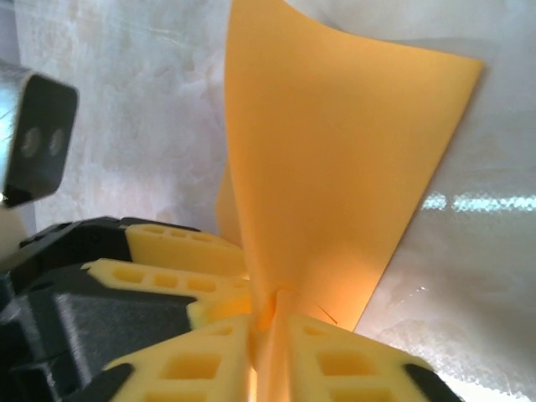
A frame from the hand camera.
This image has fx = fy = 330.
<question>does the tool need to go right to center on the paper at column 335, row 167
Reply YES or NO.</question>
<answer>YES.</answer>
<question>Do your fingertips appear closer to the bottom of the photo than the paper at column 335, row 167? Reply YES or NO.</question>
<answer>YES.</answer>
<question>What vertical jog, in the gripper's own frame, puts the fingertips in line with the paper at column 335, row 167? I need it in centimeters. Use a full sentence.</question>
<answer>Relative to where the jaws point in the wrist view, the paper at column 335, row 167 is 3.4 cm up.</answer>
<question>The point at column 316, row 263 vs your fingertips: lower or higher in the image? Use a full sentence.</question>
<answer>In the image, the point at column 316, row 263 appears higher than the fingertips.</answer>
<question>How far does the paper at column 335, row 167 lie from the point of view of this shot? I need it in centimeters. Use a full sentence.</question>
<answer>The paper at column 335, row 167 appears at a camera distance of 11.5 cm.</answer>
